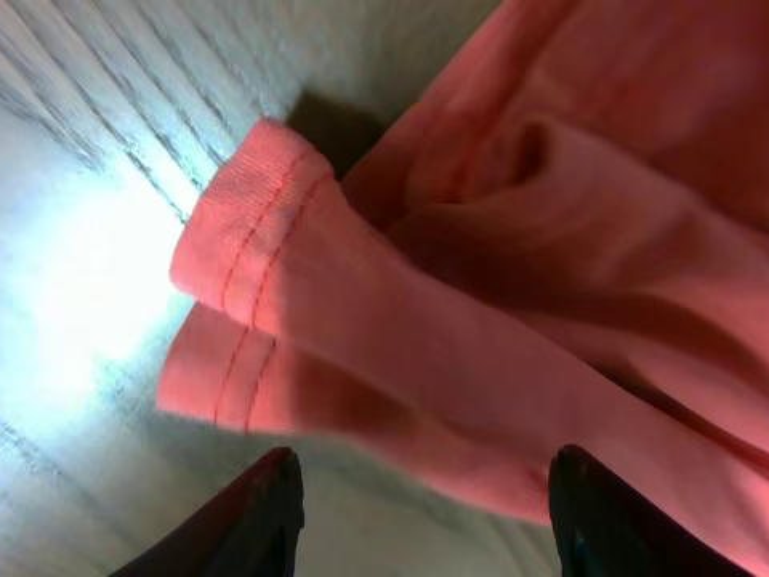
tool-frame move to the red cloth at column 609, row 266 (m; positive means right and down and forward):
0.047, -0.019, 0.050
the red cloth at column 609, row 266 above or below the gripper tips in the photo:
above
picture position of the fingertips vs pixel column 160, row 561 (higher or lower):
higher
